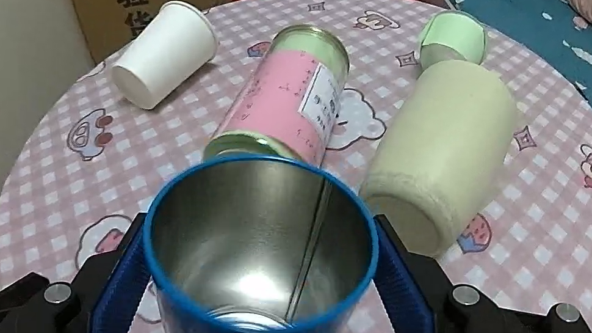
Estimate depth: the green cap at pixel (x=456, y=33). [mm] 283 mm
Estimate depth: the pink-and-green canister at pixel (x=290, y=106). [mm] 215 mm
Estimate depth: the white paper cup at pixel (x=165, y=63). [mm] 314 mm
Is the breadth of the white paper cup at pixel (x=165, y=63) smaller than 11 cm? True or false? true
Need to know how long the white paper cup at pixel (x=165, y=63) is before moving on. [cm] 10.4 cm
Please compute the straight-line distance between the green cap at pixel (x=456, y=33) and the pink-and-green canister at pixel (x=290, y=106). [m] 0.178 m
